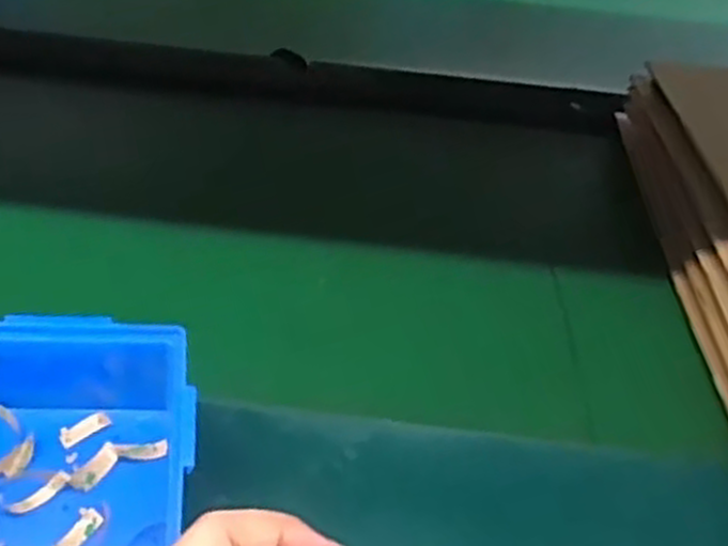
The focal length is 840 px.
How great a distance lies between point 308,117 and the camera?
0.80m

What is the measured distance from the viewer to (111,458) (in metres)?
0.40

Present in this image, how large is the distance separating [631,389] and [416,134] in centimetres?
34.1

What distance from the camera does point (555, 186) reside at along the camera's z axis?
72.0 cm

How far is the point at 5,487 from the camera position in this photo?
0.38 m

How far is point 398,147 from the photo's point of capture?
78.7 cm

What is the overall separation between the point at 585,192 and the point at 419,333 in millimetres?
249

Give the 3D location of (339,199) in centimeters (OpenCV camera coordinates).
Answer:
(-2.7, -7.4, 82.9)

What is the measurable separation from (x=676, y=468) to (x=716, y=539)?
37mm

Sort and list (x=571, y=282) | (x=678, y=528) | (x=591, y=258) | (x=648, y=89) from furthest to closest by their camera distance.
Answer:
(x=591, y=258), (x=648, y=89), (x=571, y=282), (x=678, y=528)

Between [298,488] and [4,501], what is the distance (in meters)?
0.14

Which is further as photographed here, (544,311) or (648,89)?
(648,89)

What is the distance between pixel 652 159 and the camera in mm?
640

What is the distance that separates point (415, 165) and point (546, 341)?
0.29 metres

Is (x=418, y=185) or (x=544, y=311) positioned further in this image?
(x=418, y=185)

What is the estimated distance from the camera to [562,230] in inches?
28.82

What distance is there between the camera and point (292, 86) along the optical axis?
0.79 m

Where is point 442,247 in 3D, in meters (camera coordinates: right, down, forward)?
(0.070, -0.027, 0.811)

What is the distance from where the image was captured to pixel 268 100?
2.627 ft

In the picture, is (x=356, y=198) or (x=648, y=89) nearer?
(x=648, y=89)

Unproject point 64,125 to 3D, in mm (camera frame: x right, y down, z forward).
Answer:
(-302, -148, 805)

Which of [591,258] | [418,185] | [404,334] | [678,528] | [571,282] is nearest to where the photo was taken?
[678,528]

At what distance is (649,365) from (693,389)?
0.03 metres
